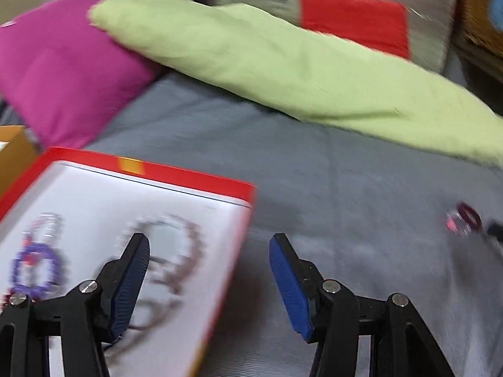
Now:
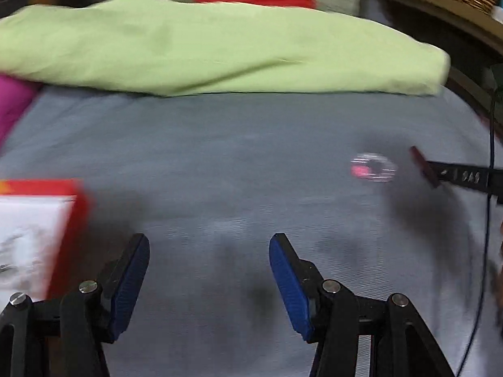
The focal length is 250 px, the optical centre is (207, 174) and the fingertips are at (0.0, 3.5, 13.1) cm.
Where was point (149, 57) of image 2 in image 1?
[294, 79]
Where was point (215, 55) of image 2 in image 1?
[349, 94]
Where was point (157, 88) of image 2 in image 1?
[292, 109]
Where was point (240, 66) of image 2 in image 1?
[365, 109]
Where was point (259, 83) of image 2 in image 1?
[378, 130]
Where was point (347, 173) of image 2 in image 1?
[443, 225]
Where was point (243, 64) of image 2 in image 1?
[367, 108]
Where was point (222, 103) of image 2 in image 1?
[350, 141]
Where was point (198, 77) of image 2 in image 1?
[333, 110]
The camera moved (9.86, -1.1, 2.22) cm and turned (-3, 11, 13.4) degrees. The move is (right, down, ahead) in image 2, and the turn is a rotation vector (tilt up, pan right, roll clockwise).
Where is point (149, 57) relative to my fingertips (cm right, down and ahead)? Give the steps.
Match in image 1: (294, 79)
Lens distortion: too large to triangulate
Depth ~ 30.1 cm
Right of the camera ~ -7.7 cm
Down from the camera ~ -15.6 cm
Offset = (right, down, depth) - fingertips = (-7.7, -15.6, 30.1) - (0.0, 3.5, 13.1) = (-7.7, -19.1, 17.0) cm
Between the fingers? no
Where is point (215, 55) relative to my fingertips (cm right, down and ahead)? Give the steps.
Match in image 1: (349, 94)
Lens distortion: too large to triangulate
Depth ~ 31.2 cm
Right of the camera ~ 1.2 cm
Down from the camera ~ -16.2 cm
Offset = (right, down, depth) - fingertips = (1.2, -16.2, 31.2) - (0.0, 3.5, 13.1) = (1.2, -19.7, 18.1) cm
Between the fingers? no
